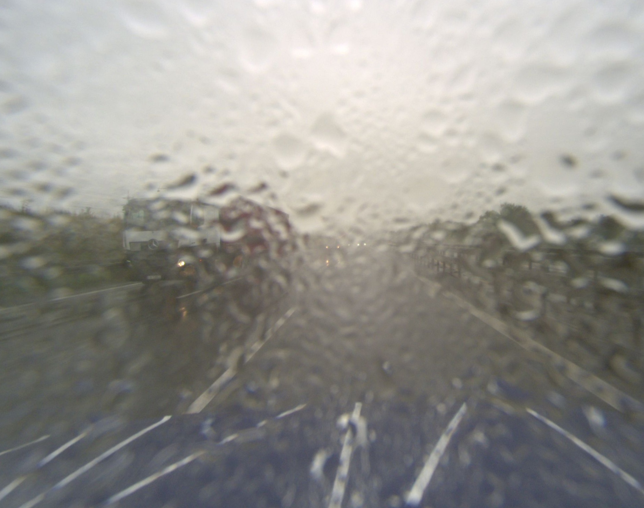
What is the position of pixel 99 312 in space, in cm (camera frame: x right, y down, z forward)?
(-555, 146, 891)

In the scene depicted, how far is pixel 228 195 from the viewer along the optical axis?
15.2 meters

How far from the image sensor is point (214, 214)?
14059 millimetres

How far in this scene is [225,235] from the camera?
48.9ft

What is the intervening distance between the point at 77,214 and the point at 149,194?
1735 centimetres

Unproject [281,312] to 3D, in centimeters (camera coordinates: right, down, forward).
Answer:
(-90, 139, 778)

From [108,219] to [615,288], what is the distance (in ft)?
113

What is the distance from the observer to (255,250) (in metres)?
18.8

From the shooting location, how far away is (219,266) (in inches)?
565

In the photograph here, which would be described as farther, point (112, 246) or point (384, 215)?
point (112, 246)

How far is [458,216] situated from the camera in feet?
8.99

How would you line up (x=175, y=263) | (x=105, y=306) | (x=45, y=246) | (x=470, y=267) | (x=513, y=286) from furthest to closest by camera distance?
1. (x=45, y=246)
2. (x=175, y=263)
3. (x=470, y=267)
4. (x=105, y=306)
5. (x=513, y=286)

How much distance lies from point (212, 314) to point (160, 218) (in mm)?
7507

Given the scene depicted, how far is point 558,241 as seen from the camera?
137 ft

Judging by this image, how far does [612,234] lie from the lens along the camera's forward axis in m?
31.3

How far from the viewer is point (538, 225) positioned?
49234 millimetres

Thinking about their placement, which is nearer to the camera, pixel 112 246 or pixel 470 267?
pixel 470 267

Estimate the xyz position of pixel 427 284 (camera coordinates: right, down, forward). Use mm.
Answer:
(3814, 1069, 11021)

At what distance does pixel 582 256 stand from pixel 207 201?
14.1 meters

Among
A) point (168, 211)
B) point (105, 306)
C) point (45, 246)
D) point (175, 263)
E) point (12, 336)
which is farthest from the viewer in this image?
point (45, 246)

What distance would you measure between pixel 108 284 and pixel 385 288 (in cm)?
1346

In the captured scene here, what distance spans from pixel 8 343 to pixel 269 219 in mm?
16044

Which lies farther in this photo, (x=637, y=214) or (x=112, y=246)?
(x=637, y=214)
